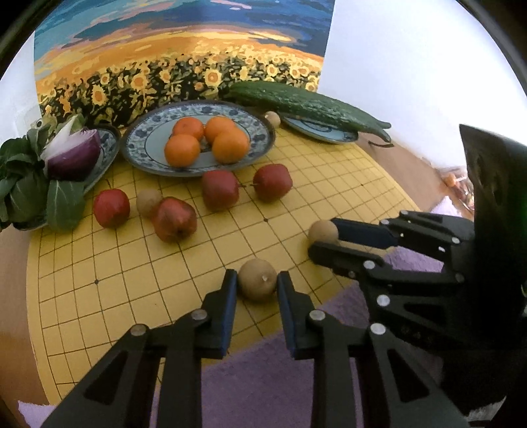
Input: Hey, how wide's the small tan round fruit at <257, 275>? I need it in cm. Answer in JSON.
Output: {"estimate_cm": 2.2}
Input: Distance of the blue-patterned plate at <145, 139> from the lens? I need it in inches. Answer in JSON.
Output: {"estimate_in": 7.7}
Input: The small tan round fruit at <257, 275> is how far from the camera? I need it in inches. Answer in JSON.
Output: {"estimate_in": 4.3}
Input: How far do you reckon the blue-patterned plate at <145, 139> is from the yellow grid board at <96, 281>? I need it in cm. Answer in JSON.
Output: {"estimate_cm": 16.8}
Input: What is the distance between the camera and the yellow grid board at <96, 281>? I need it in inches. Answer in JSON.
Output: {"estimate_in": 4.2}
